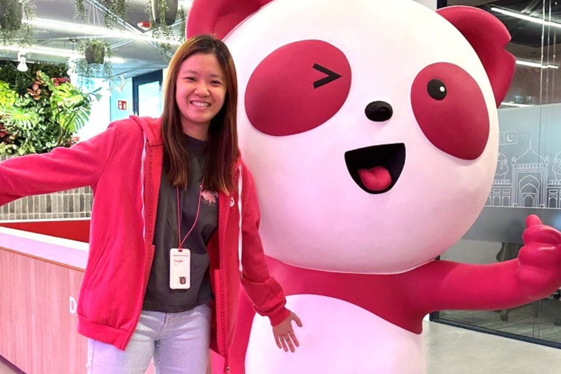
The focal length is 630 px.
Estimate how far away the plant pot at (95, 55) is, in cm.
669.1
